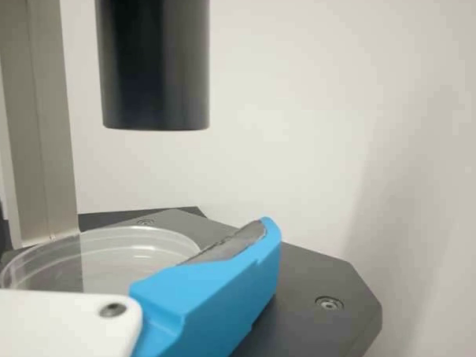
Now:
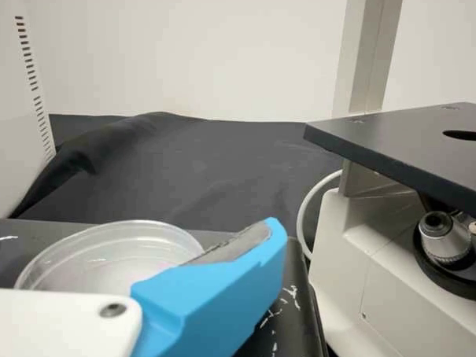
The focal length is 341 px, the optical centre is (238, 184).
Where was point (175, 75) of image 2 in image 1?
out of view
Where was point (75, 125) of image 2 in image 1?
out of view
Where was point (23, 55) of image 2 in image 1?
out of view
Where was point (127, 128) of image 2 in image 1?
out of view
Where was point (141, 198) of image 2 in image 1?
out of view
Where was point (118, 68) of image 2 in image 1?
out of view
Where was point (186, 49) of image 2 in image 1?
out of view
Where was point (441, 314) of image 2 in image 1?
out of view
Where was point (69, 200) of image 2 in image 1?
out of view
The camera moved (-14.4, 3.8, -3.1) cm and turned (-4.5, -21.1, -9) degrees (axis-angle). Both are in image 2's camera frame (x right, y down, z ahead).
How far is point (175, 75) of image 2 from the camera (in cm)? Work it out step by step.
Same point in image 1: out of view, so can't triangulate
Estimated depth ~ 94.1 cm
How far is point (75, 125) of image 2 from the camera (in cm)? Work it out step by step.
Same point in image 1: out of view, so can't triangulate
Estimated depth ~ 90.0 cm
